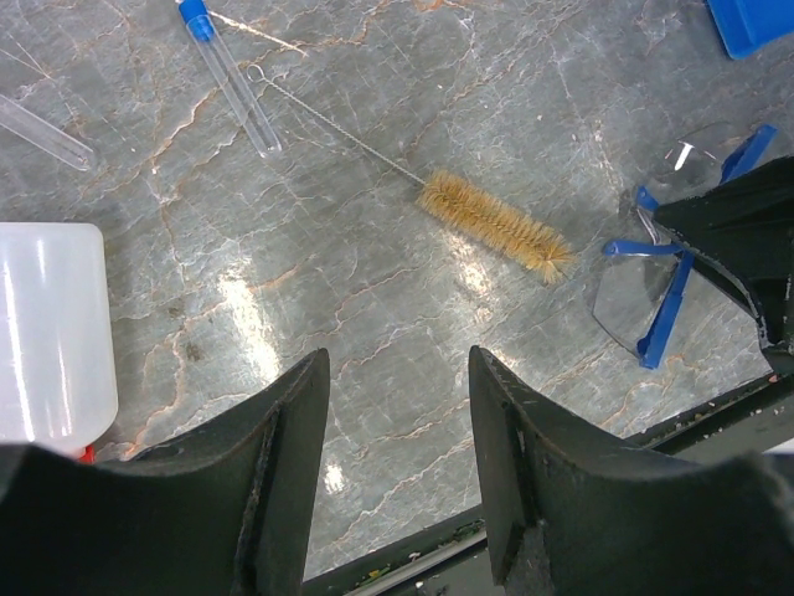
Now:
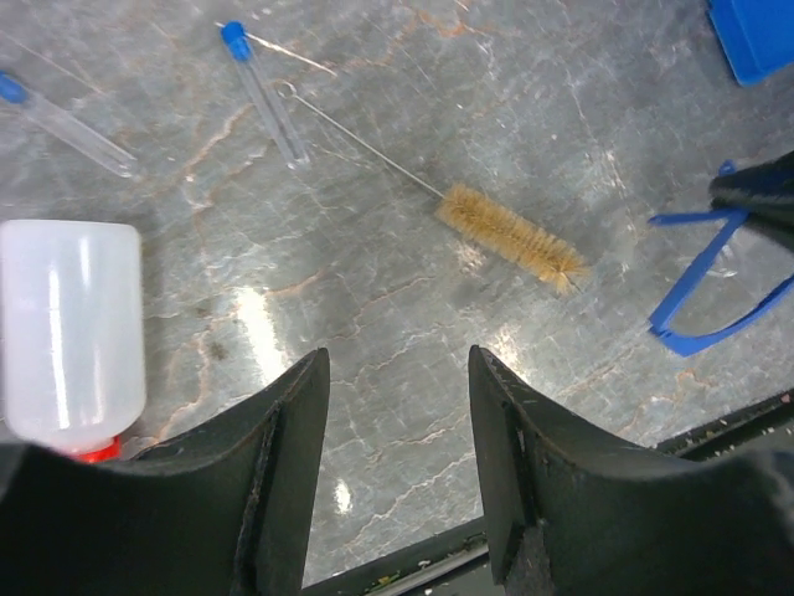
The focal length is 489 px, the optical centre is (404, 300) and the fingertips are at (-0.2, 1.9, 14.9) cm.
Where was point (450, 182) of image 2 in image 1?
[432, 168]
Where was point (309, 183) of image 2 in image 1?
[283, 172]
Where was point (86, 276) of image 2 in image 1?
[45, 280]
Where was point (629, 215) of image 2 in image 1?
[617, 198]
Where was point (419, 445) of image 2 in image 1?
[406, 439]
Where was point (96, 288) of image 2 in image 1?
[57, 292]
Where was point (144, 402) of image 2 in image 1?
[117, 408]
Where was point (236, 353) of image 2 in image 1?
[213, 353]
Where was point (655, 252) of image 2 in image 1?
[644, 236]
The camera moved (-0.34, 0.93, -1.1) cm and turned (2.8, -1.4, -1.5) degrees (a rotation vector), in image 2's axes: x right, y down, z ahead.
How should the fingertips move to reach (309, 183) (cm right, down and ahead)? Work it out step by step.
Match in image 1: (283, 172)
Lens distortion: small
Corrected for the turn = (283, 172) rotated by (-2.8, 1.4, 1.5) degrees = (300, 195)
Disparity in y = 195 - 183 = 12 px
Pixels from centre = 195 - 300 = -105 px
Depth = (focal length * move down - pixels from centre * move ahead) / disparity = (489 * 0.93 - (-105) * (-1.1)) / 12 = (454.77 - 115.5) / 12 = 339.27 / 12 = 28.3 cm
Right of the camera = (x - centre x) * depth / focal length = (309 - 404) * 28.3 / 489 = -5.5 cm
Down from the camera = (y - centre y) * depth / focal length = (183 - 300) * 28.3 / 489 = -6.8 cm
Offset = (right, down, depth) - fingertips = (-5.5, -6.8, 28.3) - (-0.2, 1.9, 14.9) = (-5.3, -8.7, 13.4) cm
Between the fingers? no
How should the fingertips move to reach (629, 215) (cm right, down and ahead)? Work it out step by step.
Match in image 1: (617, 198)
Lens distortion: small
Corrected for the turn = (617, 198) rotated by (-2.8, 1.4, 1.5) degrees = (632, 227)
Disparity in y = 227 - 215 = 12 px
Pixels from centre = 227 - 300 = -73 px
Depth = (focal length * move down - pixels from centre * move ahead) / disparity = (489 * 0.93 - (-73) * (-1.1)) / 12 = (454.77 - 80.3) / 12 = 374.47 / 12 = 31.2 cm
Right of the camera = (x - centre x) * depth / focal length = (629 - 404) * 31.2 / 489 = 14.4 cm
Down from the camera = (y - centre y) * depth / focal length = (215 - 300) * 31.2 / 489 = -5.4 cm
Offset = (right, down, depth) - fingertips = (14.4, -5.4, 31.2) - (-0.2, 1.9, 14.9) = (14.6, -7.3, 16.3) cm
Between the fingers? no
